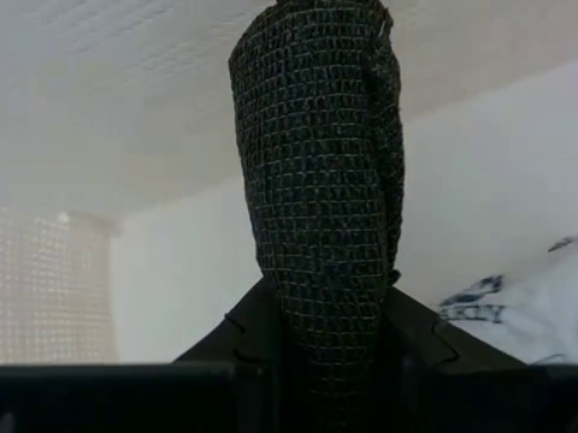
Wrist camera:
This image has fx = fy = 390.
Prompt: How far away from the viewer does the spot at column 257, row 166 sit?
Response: Somewhere near 8.8 cm.

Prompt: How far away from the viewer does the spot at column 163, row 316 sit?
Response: Somewhere near 19.5 cm.

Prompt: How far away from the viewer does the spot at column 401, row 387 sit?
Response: Somewhere near 6.9 cm.

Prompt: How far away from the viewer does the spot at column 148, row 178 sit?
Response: Somewhere near 18.9 cm.

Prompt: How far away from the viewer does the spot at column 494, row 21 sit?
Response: Somewhere near 14.6 cm.

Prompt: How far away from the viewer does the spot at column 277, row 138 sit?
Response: Somewhere near 8.5 cm.

